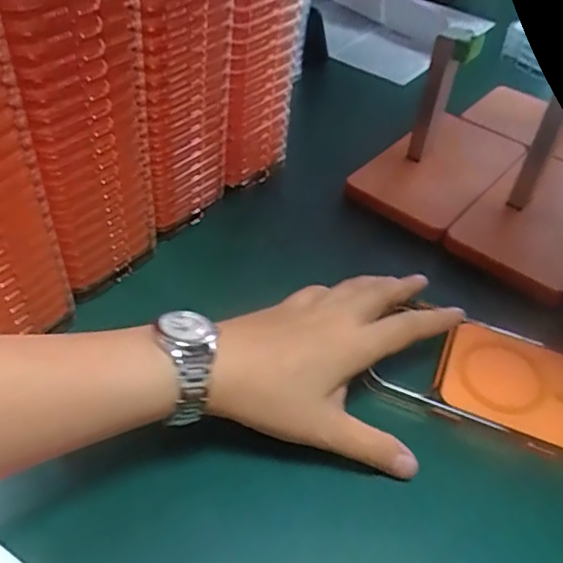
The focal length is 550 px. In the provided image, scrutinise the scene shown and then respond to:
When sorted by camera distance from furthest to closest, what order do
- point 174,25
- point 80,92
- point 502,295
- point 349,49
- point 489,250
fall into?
1. point 349,49
2. point 489,250
3. point 502,295
4. point 174,25
5. point 80,92

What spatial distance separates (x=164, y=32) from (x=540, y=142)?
0.971 feet

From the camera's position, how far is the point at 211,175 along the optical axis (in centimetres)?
44.0

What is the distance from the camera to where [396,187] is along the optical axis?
1.592 feet

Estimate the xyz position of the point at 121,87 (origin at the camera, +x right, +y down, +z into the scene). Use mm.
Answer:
(-90, -108, 308)

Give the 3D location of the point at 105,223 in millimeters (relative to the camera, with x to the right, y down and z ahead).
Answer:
(-116, -38, 365)

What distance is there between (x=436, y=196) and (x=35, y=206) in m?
0.327

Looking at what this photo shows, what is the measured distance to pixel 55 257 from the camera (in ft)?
1.083

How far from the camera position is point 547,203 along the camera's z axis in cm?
48.1

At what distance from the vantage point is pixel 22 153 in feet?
0.891

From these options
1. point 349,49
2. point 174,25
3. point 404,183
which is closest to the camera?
point 174,25

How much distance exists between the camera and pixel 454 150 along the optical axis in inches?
20.92

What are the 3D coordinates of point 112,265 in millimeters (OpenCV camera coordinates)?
(-120, -11, 393)

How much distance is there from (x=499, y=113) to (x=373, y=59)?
0.615 feet

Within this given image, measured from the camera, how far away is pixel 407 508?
1.400 feet

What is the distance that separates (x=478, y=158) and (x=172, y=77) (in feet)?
1.003

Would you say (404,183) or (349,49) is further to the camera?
(349,49)

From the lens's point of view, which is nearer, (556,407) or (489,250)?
(556,407)

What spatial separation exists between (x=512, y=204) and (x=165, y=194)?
0.291 m

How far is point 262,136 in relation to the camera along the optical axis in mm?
471

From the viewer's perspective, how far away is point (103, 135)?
317mm

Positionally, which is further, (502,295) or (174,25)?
(502,295)

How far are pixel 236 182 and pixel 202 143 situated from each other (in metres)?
0.075
